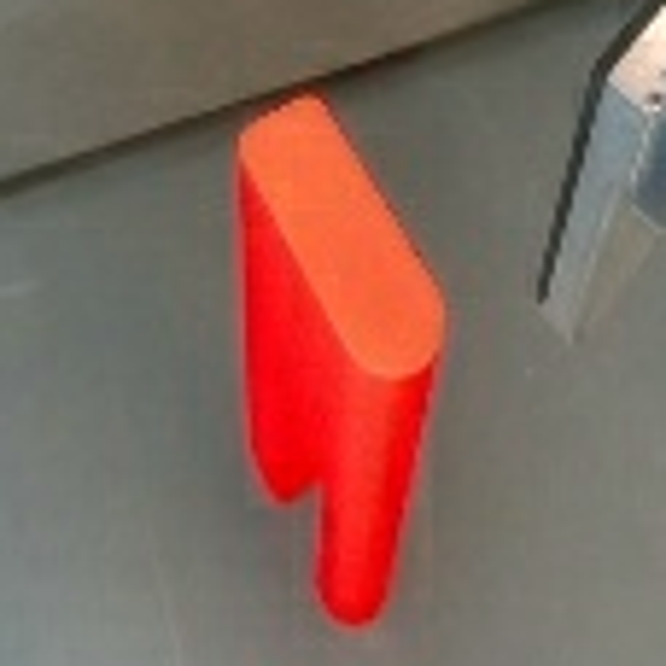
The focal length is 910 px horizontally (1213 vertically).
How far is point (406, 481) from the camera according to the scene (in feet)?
0.645

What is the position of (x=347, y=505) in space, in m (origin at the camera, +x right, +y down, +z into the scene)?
(0.003, 0.027, 0.199)

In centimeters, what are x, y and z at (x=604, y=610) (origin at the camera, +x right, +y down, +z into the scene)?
(7.3, 5.6, 25.3)

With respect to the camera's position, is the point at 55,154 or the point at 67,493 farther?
the point at 55,154

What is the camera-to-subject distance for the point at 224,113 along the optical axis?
31.5cm

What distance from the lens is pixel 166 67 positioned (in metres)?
0.298

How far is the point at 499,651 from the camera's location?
0.247m

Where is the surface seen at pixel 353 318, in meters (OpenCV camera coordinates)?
(0.004, -0.002, 0.166)

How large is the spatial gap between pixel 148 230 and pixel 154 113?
0.030 m

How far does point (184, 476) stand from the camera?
262 millimetres

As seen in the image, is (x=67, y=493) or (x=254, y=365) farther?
(x=67, y=493)

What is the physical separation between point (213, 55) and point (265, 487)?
11.3 cm

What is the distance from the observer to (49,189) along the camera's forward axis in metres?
0.299

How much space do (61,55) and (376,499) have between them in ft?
0.534

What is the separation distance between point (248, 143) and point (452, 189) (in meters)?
0.140

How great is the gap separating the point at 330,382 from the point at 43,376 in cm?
12.7

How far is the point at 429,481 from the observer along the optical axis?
0.871 ft

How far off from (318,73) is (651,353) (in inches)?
5.14

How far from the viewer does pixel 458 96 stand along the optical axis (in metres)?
0.325

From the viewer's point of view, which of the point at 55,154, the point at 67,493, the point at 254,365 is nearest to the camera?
the point at 254,365

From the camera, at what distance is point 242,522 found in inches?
10.14

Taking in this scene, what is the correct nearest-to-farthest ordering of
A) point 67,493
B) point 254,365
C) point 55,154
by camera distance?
point 254,365
point 67,493
point 55,154
